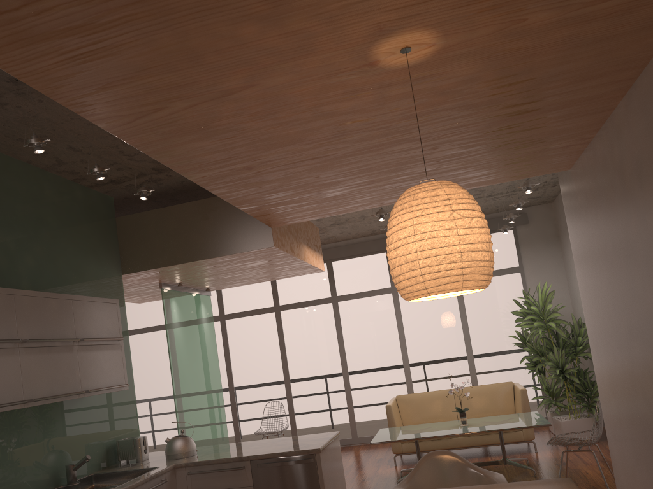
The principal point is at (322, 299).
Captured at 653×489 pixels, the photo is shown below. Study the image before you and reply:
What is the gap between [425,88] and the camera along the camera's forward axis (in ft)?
8.91

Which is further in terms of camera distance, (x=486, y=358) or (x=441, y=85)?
(x=486, y=358)

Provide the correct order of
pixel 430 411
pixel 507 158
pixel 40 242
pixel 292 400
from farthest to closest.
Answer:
1. pixel 292 400
2. pixel 430 411
3. pixel 40 242
4. pixel 507 158

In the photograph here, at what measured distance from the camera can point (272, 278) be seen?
7.19 m

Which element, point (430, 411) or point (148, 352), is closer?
point (430, 411)

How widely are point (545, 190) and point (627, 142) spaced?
16.2 feet

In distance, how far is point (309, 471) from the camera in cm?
422

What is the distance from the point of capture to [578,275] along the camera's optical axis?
4933mm

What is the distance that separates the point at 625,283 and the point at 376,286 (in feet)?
18.9

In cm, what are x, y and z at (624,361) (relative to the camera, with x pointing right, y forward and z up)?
(214, 399, -45)

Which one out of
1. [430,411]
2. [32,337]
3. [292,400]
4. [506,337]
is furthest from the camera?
[292,400]

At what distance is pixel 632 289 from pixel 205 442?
16.2 ft

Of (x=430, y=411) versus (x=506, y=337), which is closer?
(x=430, y=411)

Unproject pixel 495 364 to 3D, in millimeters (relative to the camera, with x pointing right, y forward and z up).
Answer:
(2720, 8863, -1032)

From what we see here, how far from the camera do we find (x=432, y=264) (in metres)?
2.05

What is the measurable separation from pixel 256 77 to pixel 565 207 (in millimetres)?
3547

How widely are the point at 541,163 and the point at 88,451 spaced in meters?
4.25

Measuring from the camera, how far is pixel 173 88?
7.75 feet

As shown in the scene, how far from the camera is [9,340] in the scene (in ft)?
11.1

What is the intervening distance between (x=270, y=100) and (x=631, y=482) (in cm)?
391

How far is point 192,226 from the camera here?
5333 millimetres

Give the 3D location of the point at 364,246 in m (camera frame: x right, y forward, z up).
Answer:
(0.70, 9.39, 0.89)

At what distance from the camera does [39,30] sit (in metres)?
1.86
